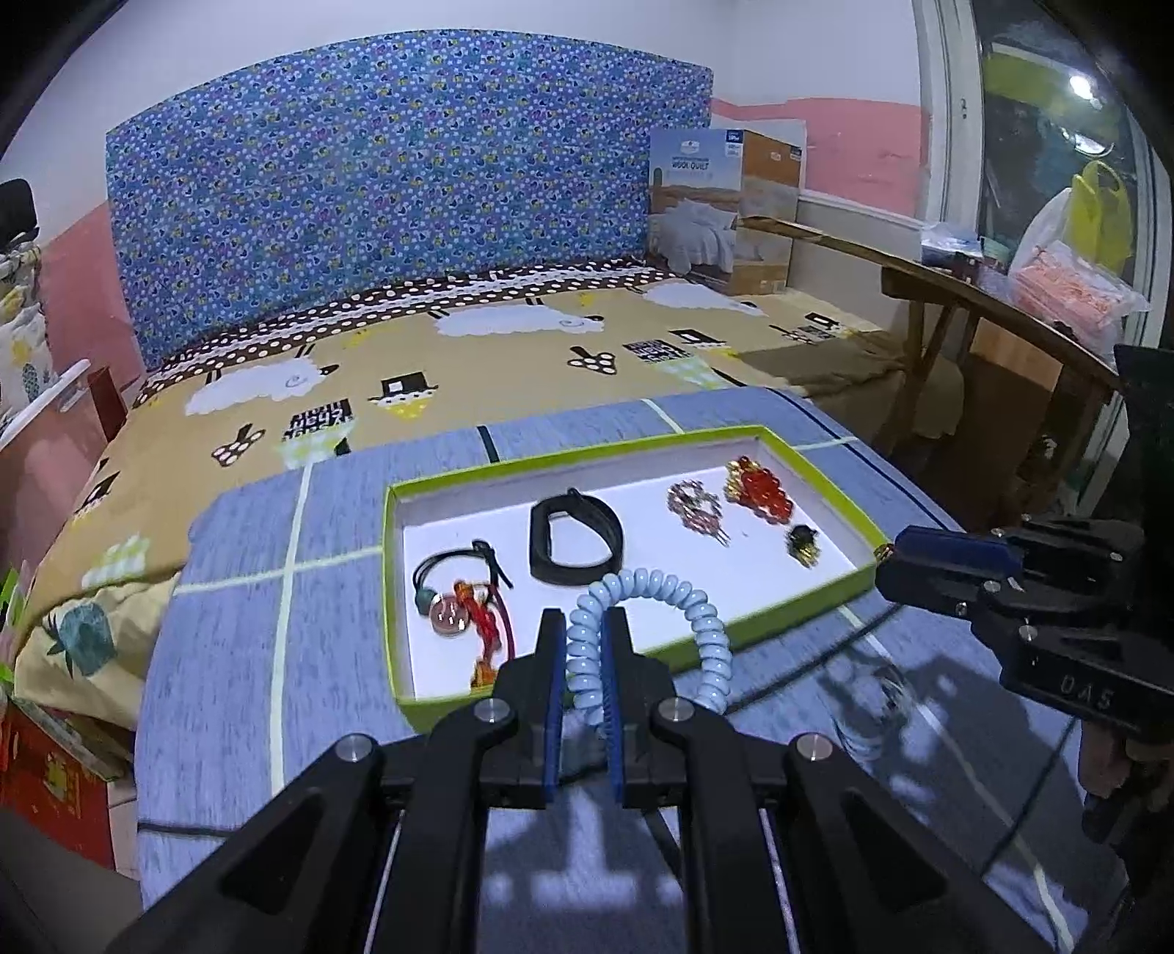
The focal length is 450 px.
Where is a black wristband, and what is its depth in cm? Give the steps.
Position in the image: (577, 505)
Edge pixels: (530, 537), (622, 537)
Apparent size = 622 - 530 = 92 px
True size ≈ 5.3 cm
Depth = focal length · true size / apparent size = 450 · 5.3 / 92 = 25.9 cm
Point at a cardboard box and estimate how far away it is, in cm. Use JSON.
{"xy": [706, 177], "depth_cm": 100.1}
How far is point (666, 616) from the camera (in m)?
0.229
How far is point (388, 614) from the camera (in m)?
0.189
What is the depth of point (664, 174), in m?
1.128
